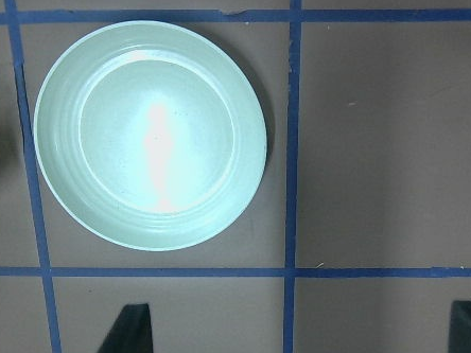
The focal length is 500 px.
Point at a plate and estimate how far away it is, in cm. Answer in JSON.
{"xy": [151, 139], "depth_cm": 44.1}
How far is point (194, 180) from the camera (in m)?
0.45
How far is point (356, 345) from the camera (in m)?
0.51
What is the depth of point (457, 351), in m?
0.14
